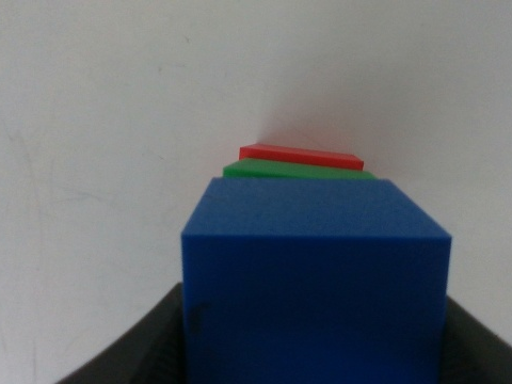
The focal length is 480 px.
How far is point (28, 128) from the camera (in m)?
0.24
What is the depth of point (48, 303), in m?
0.25
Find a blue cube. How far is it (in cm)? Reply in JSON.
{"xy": [313, 278], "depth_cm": 8.5}
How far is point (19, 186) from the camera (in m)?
0.24
